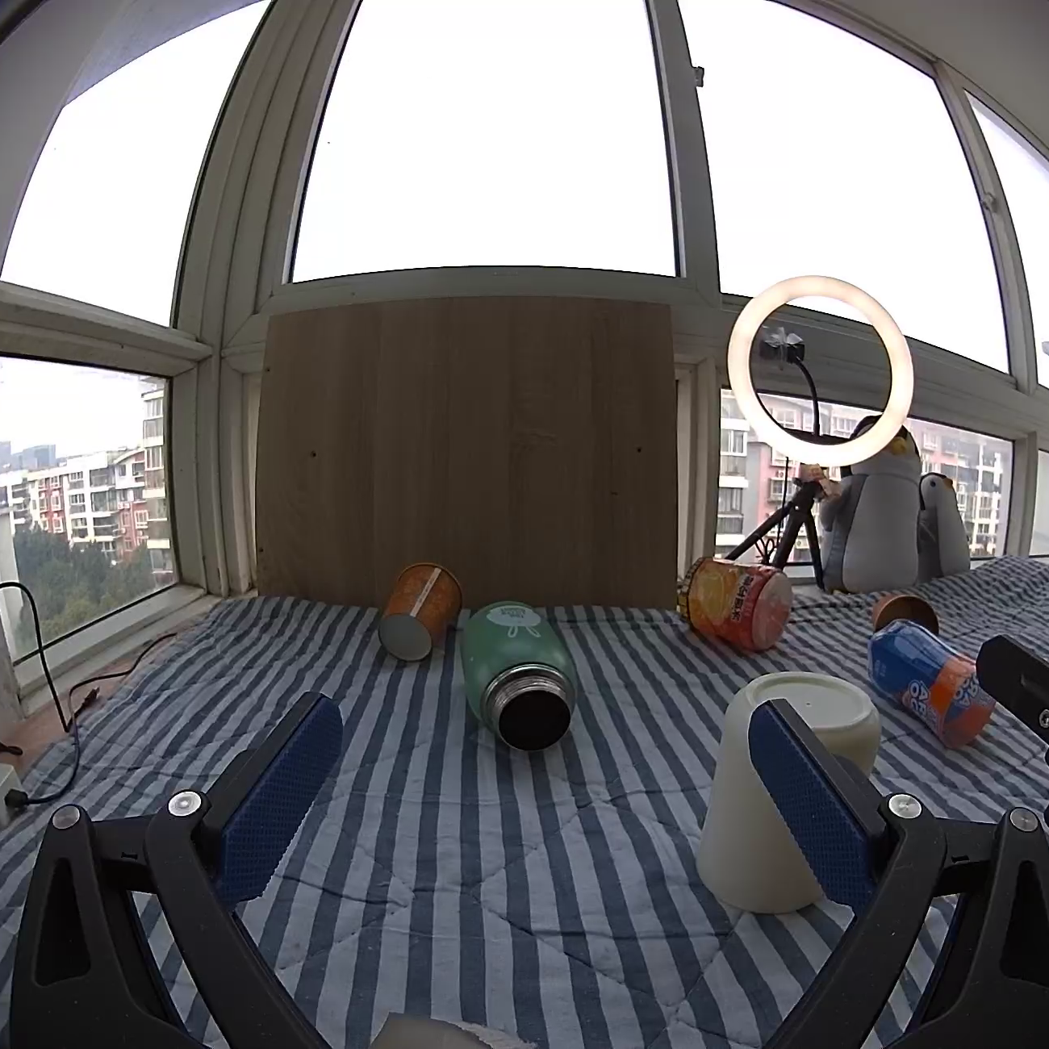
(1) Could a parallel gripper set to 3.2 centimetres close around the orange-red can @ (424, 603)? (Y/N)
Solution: N.
